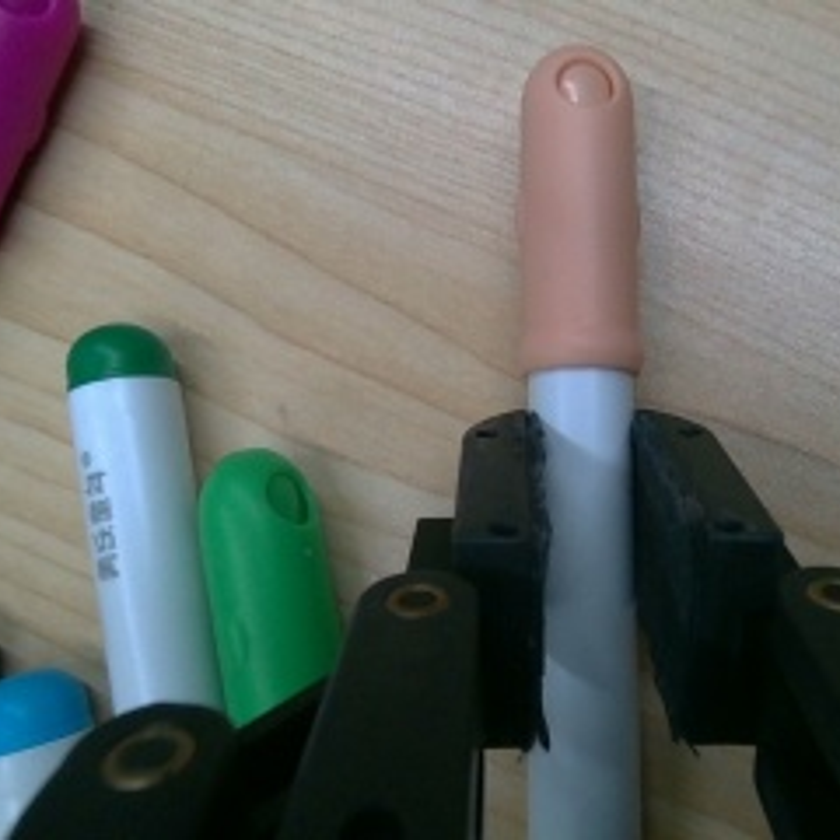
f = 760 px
<question>A card covers exactly one half of the image, left or right. Which half must it be if the white marker at [127, 425] is hidden?</question>
<answer>left</answer>
<question>In a horizontally flipped copy of this photo, which side would the blue-capped marker at [29, 722] be on compared with the peach cap at [575, 194], left or right?</question>
<answer>right</answer>
<question>Which side of the white marker at [127, 425], right or left from the camera's view, can a gripper come in from sideways with no risk of bumping the peach cap at [575, 194]?</question>
<answer>left</answer>
